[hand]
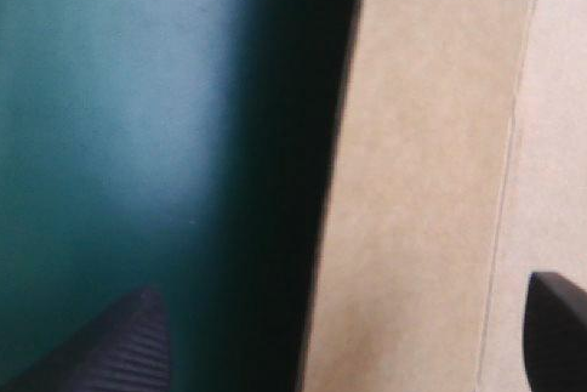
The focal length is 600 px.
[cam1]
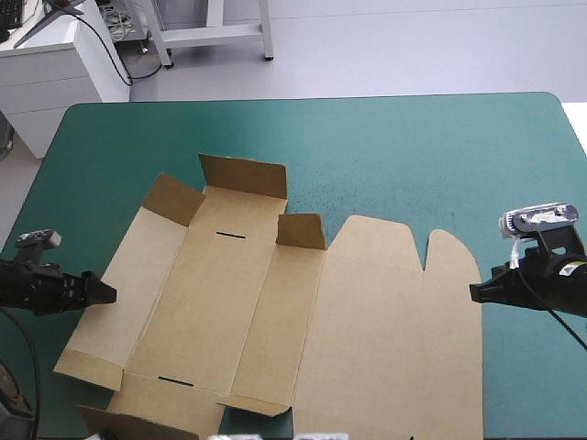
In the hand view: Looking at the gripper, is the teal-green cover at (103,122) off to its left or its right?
left

